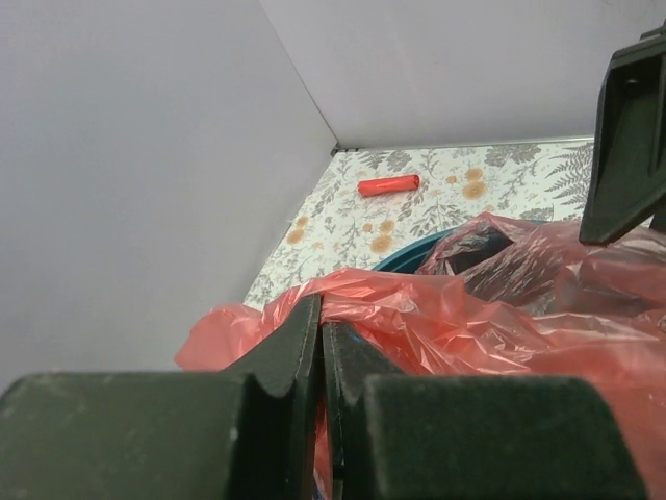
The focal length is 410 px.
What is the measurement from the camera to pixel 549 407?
3.2 centimetres

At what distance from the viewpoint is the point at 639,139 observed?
17.4cm

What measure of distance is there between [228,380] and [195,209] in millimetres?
727

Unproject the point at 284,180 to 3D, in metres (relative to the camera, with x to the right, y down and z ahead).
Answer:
(-0.086, -0.156, 0.877)

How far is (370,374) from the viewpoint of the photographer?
7.6 centimetres

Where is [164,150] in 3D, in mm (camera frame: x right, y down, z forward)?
(-263, -170, 669)

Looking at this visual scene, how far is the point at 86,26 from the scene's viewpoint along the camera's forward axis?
1.860 feet

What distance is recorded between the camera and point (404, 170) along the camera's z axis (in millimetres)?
811

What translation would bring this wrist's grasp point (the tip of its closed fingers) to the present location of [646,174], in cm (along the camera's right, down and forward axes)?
(13.4, -5.1, 1.7)

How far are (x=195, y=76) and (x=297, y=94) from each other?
249mm

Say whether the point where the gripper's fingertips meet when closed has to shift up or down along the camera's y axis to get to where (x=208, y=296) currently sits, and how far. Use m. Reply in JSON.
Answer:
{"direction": "down", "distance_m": 0.061}

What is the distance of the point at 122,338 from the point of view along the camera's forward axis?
2.098 ft

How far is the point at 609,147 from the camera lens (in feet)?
0.602

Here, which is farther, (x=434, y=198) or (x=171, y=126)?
(x=434, y=198)

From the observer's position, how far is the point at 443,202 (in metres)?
0.710

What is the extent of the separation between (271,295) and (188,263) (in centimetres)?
16.0

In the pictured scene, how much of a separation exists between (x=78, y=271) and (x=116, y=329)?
108 mm

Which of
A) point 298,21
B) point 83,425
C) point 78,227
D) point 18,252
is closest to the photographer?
point 83,425

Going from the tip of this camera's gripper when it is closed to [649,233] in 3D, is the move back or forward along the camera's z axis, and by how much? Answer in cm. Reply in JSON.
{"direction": "forward", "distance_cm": 5.5}

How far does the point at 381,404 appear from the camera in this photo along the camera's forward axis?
3.3 centimetres

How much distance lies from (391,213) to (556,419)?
733 millimetres

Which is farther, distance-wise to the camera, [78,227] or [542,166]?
[542,166]

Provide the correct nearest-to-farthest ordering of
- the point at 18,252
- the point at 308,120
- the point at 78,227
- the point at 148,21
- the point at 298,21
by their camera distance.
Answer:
the point at 18,252 → the point at 78,227 → the point at 148,21 → the point at 298,21 → the point at 308,120

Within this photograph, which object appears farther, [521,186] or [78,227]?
[521,186]

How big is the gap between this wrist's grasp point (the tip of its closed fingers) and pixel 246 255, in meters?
0.683

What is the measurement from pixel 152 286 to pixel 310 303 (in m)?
0.613

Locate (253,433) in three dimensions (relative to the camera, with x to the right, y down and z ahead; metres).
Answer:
(-0.006, 0.016, 0.035)
